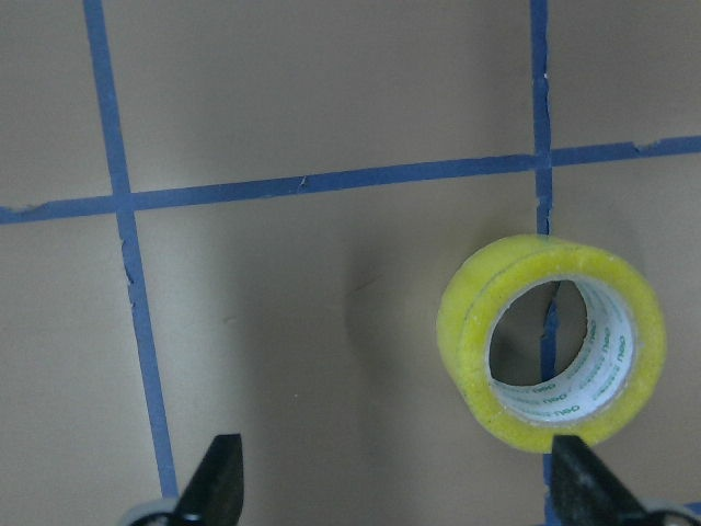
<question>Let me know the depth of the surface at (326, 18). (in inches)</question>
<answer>10.9</answer>
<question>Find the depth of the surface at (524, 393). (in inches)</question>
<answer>12.1</answer>
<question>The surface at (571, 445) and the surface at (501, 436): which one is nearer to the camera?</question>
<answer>surface at (571, 445)</answer>
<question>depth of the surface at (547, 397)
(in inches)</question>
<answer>11.8</answer>
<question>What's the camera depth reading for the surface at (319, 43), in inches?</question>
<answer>10.9</answer>
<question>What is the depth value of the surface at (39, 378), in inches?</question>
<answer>11.8</answer>
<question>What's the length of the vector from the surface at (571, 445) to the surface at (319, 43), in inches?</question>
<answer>9.2</answer>
